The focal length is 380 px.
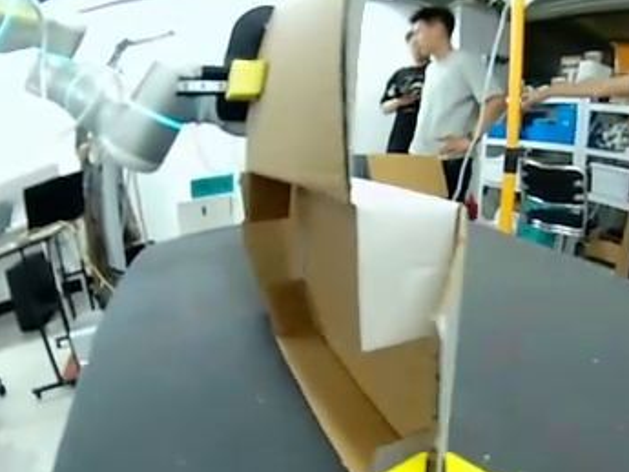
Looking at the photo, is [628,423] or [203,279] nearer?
[628,423]

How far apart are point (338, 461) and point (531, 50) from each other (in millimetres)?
4136

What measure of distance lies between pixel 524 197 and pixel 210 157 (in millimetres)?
2462

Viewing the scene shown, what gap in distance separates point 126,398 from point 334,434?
0.555 feet

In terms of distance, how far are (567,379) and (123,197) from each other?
2017 millimetres

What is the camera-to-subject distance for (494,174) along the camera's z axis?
3211 mm

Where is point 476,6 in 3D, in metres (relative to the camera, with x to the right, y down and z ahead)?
(1.412, -2.465, 3.196)

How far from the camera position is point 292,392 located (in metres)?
0.248

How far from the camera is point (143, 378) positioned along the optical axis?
27.8cm

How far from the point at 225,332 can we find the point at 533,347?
0.918ft

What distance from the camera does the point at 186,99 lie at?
1.581 ft

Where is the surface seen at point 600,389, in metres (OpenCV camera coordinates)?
(0.202, 0.107, 0.201)

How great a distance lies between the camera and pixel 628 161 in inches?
74.46

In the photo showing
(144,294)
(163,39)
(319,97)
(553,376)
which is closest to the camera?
(319,97)

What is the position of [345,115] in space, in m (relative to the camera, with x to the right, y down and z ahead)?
(0.008, -0.037, 0.114)

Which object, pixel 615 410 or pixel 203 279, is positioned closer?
pixel 615 410

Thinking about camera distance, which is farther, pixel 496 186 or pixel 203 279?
pixel 496 186

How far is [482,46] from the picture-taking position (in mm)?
3326

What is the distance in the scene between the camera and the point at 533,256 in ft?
1.790

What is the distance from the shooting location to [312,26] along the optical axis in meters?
0.142

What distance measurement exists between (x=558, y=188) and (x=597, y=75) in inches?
62.77

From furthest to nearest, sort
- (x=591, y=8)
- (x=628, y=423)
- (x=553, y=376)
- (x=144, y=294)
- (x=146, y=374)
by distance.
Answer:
(x=591, y=8), (x=144, y=294), (x=146, y=374), (x=553, y=376), (x=628, y=423)

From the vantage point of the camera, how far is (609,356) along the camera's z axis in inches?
9.42
